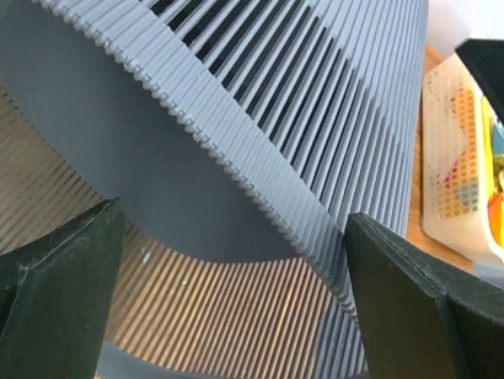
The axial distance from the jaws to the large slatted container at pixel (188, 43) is 3 centimeters.
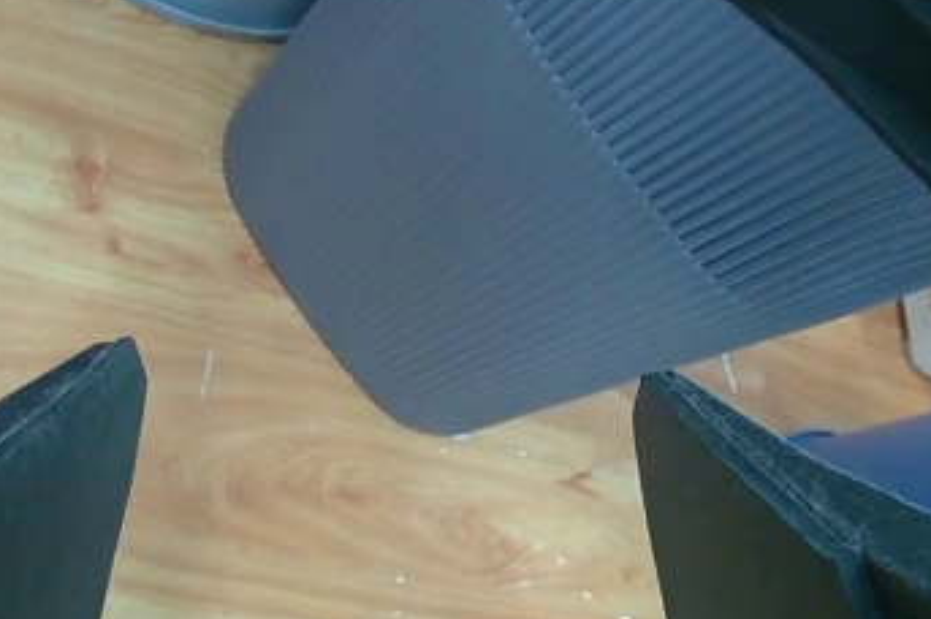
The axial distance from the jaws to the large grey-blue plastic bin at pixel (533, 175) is 17 centimeters.
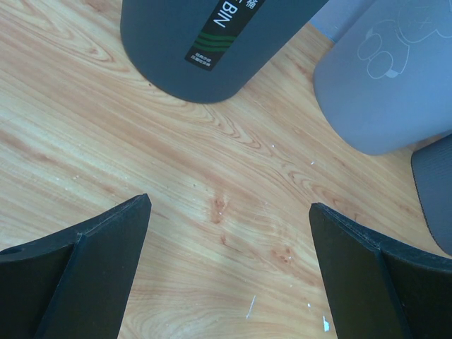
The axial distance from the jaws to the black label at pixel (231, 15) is 14 centimeters.
